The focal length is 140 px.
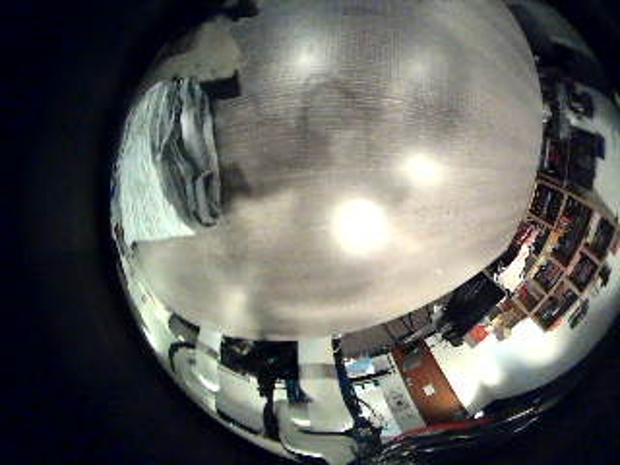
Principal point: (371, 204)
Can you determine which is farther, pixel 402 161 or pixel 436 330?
pixel 436 330

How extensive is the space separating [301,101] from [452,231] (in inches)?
8.48

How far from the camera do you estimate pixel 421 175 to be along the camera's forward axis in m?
0.133

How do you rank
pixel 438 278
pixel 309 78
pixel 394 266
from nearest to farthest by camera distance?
1. pixel 309 78
2. pixel 394 266
3. pixel 438 278

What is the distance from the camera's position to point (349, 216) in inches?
5.07

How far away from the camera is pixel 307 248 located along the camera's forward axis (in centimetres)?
13.0

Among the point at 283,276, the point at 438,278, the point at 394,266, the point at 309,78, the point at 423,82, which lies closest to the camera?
the point at 309,78

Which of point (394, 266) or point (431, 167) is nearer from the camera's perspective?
point (431, 167)

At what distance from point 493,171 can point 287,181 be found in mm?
242

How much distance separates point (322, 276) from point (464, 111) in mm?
234

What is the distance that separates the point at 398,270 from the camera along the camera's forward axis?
7.00 inches

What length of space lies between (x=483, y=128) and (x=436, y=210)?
11.4 cm

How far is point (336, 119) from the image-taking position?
95mm

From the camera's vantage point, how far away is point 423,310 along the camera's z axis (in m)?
1.963

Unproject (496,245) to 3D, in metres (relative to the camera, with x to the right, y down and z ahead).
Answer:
(0.279, 0.090, 0.254)

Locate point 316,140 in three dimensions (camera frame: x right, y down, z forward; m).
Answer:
(-0.041, -0.047, 0.098)

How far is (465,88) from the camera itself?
0.107 m

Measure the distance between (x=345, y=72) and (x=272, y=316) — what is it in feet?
1.025

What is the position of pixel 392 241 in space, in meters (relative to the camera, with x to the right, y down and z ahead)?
(0.022, 0.040, 0.154)

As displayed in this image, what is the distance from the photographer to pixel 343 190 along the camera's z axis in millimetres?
119

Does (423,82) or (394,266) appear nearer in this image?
(423,82)

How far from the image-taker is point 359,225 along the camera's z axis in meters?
0.136

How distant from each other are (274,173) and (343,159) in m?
0.056
